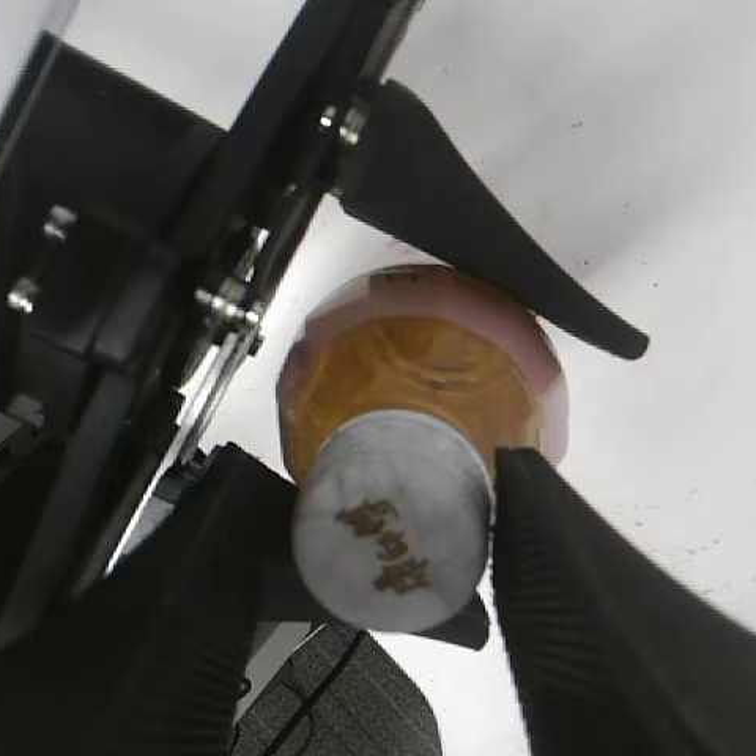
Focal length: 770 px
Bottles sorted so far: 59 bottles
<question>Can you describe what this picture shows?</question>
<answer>Black gripper fingers surround a bottle of amber contents with a pale round cap, seen from above.</answer>
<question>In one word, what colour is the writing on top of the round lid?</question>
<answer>Gold</answer>
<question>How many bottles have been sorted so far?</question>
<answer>So far, 59 bottles have been sorted.</answer>
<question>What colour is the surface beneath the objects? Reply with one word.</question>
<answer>White</answer>
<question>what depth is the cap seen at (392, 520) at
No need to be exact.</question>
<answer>Around 11 cm.</answer>
